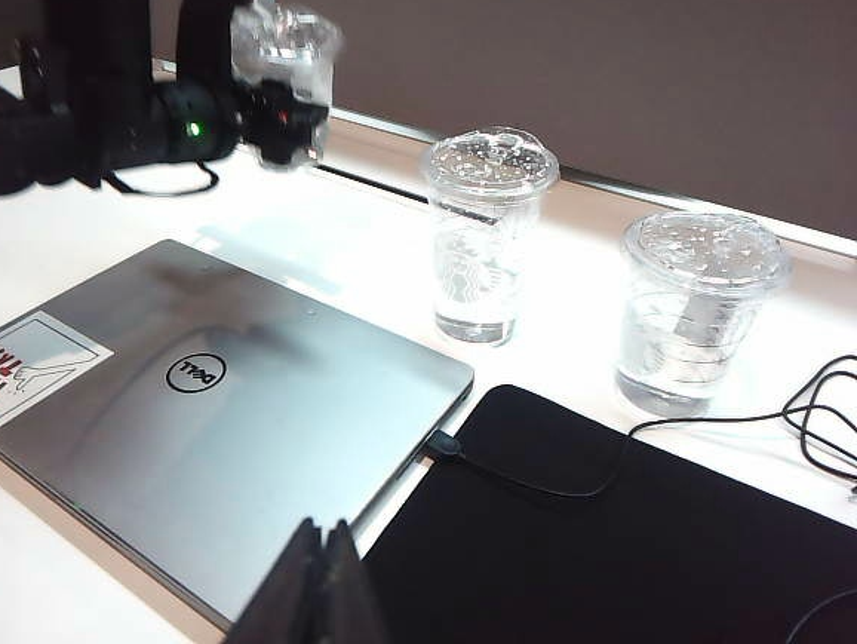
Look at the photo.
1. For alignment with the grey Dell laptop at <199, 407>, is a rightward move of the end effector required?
no
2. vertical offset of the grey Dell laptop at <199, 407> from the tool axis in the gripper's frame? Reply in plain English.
The up/down move of the end effector in its own frame that lines it up with the grey Dell laptop at <199, 407> is 219mm down.
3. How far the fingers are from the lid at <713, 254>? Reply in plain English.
Measured from the fingertips, the lid at <713, 254> is 385mm away.
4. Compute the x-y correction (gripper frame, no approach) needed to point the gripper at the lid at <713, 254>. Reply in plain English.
To center the lid at <713, 254> on the tool axis, the gripper moves 201mm right and 119mm down.
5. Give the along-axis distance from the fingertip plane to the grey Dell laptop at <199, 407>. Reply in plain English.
The axial distance from the jaws to the grey Dell laptop at <199, 407> is 273mm.
